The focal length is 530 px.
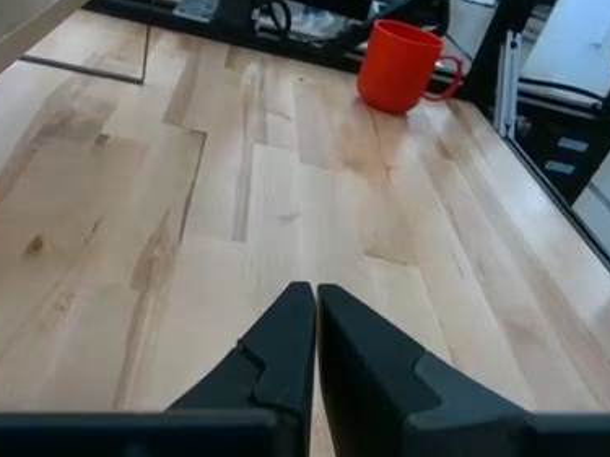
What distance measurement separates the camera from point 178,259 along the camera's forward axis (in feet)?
1.161

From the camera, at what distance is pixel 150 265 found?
0.339 m

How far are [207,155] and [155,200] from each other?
9.7 centimetres

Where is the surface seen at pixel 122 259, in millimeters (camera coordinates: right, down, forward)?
(-119, 20, 337)

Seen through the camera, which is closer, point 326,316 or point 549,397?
point 326,316

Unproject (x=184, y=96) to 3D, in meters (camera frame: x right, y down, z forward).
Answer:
(-0.133, -0.145, 0.567)

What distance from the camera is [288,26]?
0.802 meters

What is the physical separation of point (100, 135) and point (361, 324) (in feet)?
1.392

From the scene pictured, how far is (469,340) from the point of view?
378 mm

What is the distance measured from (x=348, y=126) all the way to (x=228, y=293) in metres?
0.351

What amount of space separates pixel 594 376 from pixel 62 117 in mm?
474

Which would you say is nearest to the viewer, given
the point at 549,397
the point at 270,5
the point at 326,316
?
the point at 326,316

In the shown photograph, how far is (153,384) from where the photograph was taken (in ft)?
0.885

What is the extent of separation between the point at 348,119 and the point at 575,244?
285 millimetres

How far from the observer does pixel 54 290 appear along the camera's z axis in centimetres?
29.8

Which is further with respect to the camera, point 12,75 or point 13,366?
point 12,75

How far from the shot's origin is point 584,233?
579mm

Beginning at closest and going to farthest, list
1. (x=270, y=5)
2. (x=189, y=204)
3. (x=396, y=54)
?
(x=189, y=204), (x=396, y=54), (x=270, y=5)

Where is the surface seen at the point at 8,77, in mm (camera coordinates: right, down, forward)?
(-288, -147, 487)

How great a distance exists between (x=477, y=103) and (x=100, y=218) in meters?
0.685

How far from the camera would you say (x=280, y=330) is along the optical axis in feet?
0.266

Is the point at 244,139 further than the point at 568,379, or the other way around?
the point at 244,139

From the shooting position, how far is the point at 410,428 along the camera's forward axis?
0.057 m
